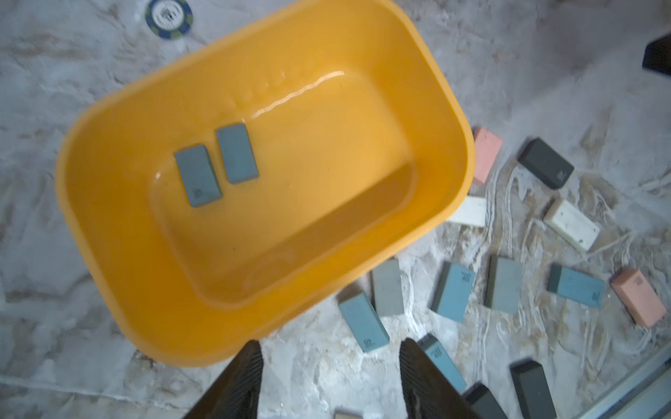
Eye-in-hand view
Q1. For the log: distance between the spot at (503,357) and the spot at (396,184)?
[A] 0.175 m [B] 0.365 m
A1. [A]

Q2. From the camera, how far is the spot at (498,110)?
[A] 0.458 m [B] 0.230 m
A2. [B]

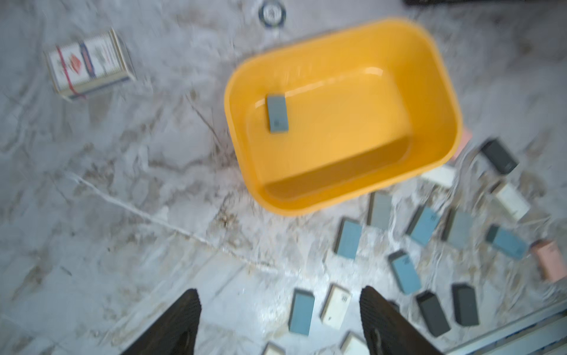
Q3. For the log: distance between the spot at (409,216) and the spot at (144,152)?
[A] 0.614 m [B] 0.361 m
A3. [B]

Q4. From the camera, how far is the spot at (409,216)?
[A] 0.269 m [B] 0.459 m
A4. [A]

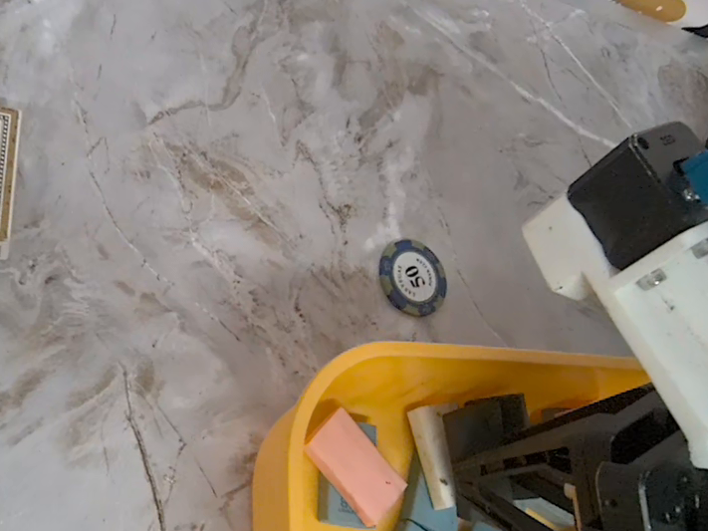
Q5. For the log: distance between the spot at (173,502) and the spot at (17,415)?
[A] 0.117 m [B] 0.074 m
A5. [B]

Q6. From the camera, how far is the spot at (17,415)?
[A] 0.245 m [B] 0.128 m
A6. [A]

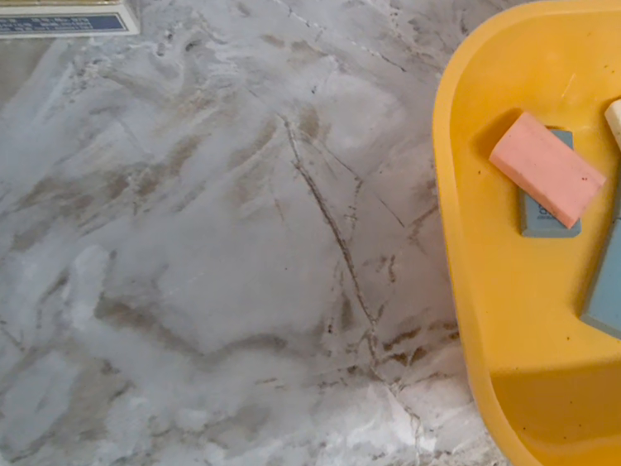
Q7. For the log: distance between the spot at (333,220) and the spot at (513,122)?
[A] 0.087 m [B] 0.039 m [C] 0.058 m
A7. [A]

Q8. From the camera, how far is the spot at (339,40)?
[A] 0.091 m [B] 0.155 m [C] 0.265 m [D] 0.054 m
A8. [C]

